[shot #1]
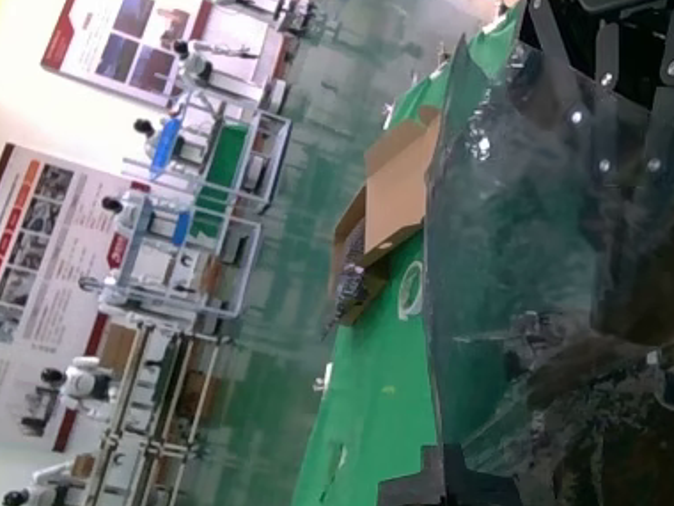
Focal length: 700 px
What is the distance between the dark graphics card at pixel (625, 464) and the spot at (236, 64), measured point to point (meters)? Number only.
7.1
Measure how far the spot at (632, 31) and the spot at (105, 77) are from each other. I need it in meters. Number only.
7.5
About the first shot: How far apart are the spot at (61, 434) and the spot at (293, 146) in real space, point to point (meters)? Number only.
3.5
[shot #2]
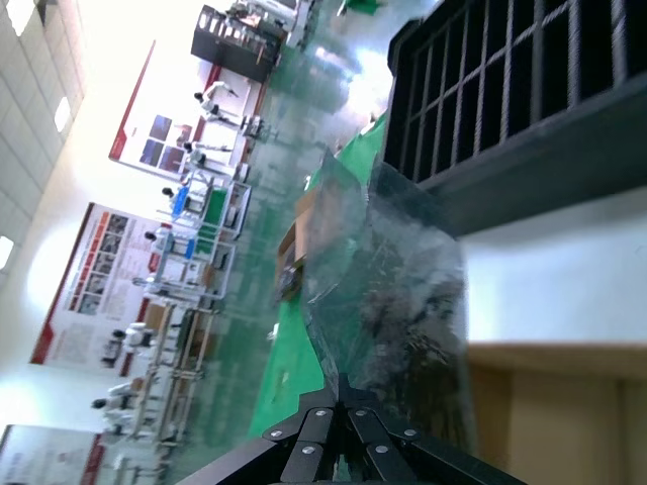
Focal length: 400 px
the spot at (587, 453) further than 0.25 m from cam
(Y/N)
Y
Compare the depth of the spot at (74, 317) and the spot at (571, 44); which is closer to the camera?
spot at (571, 44)
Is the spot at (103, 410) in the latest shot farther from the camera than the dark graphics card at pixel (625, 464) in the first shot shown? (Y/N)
Y
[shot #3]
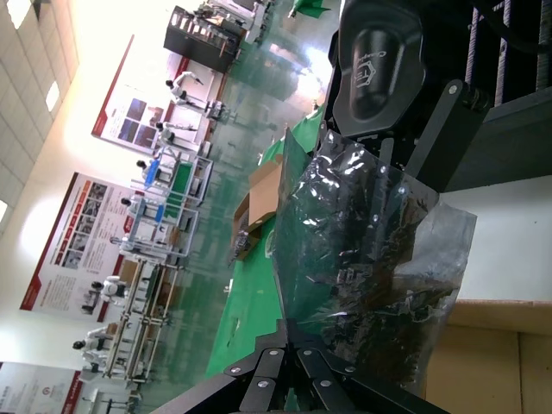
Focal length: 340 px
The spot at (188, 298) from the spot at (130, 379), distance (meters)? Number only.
2.0
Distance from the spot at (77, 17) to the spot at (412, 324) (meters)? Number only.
7.9
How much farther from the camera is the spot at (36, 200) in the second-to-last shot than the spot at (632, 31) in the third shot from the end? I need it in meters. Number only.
6.0
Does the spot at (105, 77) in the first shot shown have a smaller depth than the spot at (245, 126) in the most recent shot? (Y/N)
N
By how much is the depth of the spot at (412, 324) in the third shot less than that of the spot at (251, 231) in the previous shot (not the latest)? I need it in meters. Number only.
5.6
